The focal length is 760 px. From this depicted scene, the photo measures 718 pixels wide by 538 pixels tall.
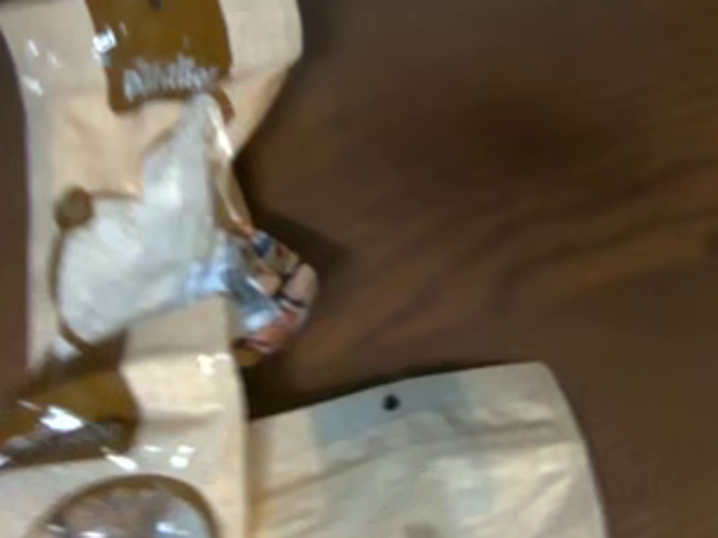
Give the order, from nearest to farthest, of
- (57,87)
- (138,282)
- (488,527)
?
(488,527) < (138,282) < (57,87)

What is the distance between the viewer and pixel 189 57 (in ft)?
1.254

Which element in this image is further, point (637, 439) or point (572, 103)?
point (572, 103)

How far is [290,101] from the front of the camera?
40.6cm

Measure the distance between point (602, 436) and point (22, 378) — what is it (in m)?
0.269

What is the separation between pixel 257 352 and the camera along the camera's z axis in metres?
0.339

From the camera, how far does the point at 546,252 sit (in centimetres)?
36.3

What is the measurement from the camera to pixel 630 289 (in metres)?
0.352

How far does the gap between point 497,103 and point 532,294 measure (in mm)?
106

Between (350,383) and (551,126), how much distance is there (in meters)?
0.167

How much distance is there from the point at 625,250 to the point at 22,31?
317 mm

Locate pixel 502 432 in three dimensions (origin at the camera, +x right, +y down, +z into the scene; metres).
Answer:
(0.063, 0.070, 0.323)

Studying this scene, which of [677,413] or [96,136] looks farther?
[96,136]

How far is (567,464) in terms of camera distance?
0.317 m

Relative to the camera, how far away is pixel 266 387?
356 mm

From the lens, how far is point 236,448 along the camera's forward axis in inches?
12.17

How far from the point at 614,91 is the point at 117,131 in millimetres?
258

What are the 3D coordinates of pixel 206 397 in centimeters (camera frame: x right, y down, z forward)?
(-6.0, 5.1, 31.1)

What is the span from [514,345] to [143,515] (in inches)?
6.82

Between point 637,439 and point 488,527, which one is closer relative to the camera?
point 488,527

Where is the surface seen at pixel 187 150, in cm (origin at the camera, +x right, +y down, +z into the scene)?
(-7.9, -5.6, 36.7)

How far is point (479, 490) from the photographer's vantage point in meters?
0.307

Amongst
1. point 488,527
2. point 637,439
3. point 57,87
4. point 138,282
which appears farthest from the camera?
point 57,87
